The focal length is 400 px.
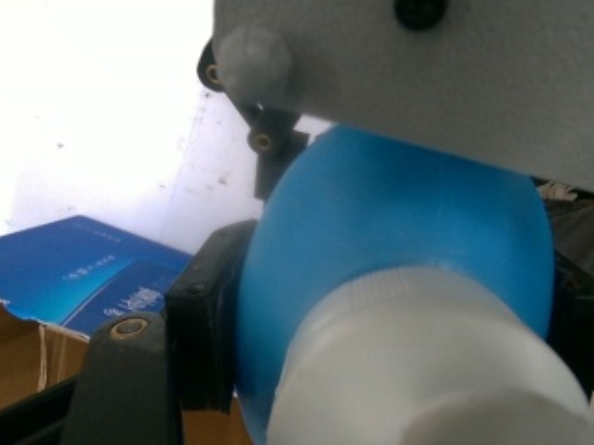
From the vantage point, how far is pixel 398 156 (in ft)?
0.227

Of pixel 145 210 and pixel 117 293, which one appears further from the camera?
pixel 145 210

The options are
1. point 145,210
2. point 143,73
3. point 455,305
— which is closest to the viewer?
point 455,305

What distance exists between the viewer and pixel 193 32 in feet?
1.146

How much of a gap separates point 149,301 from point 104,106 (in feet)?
0.630

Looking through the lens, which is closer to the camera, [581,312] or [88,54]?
[581,312]

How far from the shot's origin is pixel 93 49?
365 mm

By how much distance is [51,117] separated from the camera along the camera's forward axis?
384 mm

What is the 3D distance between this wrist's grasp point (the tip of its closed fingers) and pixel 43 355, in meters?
0.228

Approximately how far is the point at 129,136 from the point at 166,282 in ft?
0.476

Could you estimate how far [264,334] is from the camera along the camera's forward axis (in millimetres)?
75

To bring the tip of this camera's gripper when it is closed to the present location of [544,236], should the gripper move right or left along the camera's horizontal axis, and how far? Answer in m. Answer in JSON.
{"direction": "right", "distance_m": 0.030}

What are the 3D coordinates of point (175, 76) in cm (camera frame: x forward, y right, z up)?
(36.0, -10.6, 12.8)

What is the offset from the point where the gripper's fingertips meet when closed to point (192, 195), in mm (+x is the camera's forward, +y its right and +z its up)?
(272, -116, 32)

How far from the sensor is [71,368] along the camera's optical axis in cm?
27.7

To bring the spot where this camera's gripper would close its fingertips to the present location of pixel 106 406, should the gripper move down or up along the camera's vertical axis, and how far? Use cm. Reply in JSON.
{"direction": "down", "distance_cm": 1.8}

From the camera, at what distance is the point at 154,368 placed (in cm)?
6.2

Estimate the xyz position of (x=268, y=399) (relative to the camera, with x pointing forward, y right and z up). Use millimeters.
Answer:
(75, -5, -33)

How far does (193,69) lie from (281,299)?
33.2 cm

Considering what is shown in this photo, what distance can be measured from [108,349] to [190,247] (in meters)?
0.337

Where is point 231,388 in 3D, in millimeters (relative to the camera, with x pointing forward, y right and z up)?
(83, -13, -34)

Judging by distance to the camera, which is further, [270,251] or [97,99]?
[97,99]

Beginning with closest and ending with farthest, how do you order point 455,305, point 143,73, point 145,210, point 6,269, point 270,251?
point 455,305, point 270,251, point 6,269, point 143,73, point 145,210

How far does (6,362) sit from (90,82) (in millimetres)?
244

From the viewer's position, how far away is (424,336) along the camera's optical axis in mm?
48

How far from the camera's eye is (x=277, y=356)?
2.86 inches
